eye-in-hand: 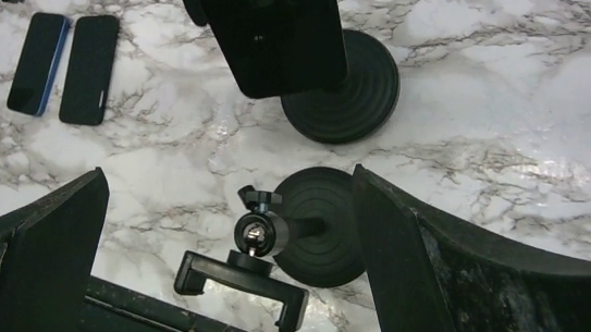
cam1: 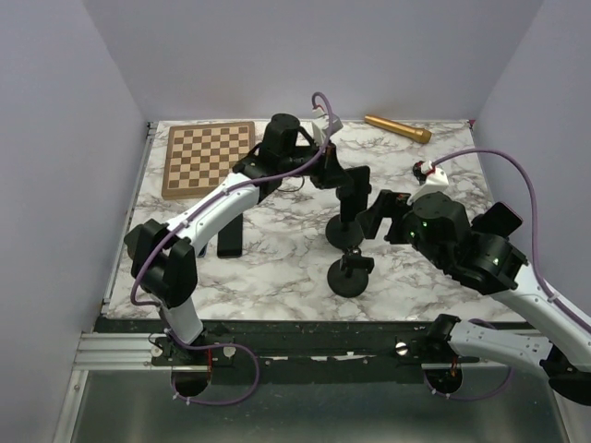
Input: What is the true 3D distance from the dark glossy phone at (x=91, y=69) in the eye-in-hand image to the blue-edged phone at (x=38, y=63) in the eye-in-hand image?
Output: 9.4 cm
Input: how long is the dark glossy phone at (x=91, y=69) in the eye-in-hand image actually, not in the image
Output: 14.8 cm
